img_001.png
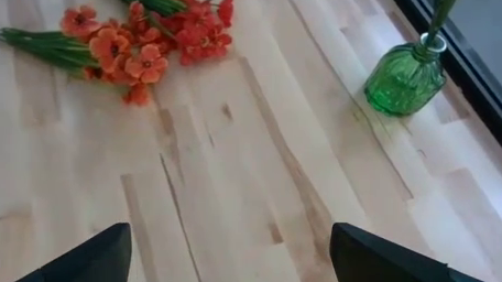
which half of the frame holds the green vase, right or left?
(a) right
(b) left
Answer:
a
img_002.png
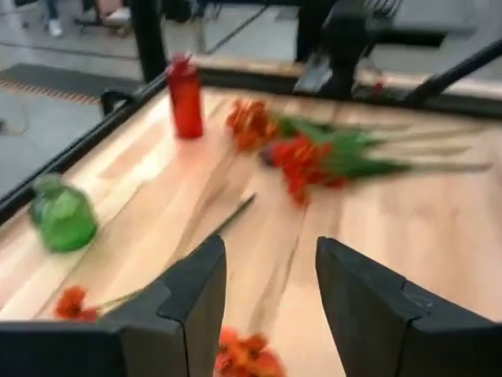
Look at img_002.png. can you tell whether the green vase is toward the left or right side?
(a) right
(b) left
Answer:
b
